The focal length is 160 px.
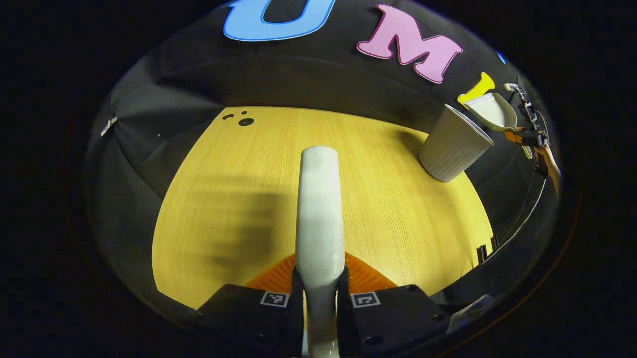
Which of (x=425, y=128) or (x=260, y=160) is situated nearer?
(x=260, y=160)

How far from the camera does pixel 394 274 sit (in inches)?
9.68

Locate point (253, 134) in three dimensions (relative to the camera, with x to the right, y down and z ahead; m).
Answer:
(-0.199, -0.164, 0.440)

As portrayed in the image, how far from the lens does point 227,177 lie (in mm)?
333

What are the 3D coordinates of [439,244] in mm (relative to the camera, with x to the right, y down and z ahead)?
(320, 188, 295)

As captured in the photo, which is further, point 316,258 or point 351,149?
point 351,149

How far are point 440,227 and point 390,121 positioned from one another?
538 millimetres

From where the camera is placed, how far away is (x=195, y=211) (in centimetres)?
26.6

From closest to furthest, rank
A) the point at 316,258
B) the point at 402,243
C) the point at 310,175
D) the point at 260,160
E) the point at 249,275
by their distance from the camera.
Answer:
the point at 316,258
the point at 310,175
the point at 249,275
the point at 402,243
the point at 260,160

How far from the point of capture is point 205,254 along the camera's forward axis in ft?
0.710

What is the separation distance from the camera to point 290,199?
327mm

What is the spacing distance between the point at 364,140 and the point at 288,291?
521 mm

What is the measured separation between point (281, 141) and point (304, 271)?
15.99 inches

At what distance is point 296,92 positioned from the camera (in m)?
0.491

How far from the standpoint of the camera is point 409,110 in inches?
20.83

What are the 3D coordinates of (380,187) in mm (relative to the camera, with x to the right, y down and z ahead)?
(162, 15, 386)

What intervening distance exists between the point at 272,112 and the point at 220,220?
0.473 metres

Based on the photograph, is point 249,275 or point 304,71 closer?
point 249,275

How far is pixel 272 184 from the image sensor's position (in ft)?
1.126

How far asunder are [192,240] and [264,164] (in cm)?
26.7

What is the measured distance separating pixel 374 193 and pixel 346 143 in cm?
20.4

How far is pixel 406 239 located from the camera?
30.1 centimetres

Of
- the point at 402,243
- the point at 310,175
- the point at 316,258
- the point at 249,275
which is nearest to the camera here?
the point at 316,258
